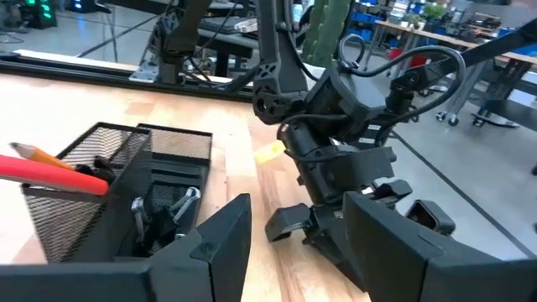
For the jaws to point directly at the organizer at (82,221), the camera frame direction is down.
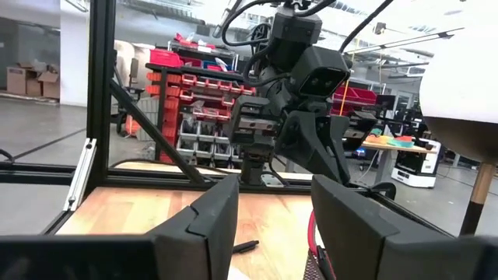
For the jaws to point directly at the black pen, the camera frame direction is down.
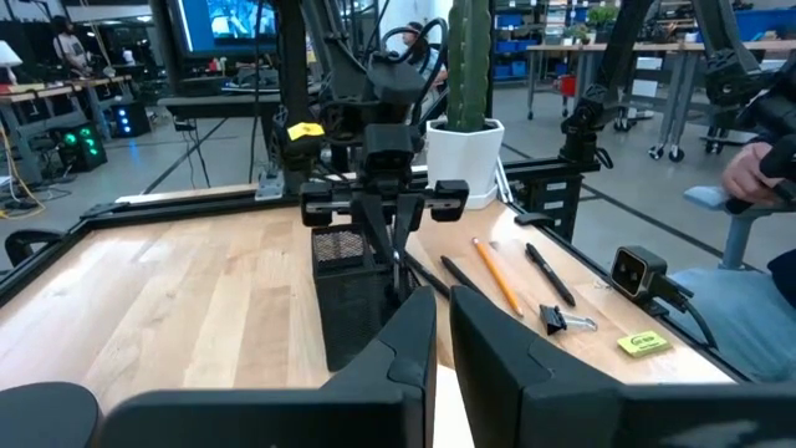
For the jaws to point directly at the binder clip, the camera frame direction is down.
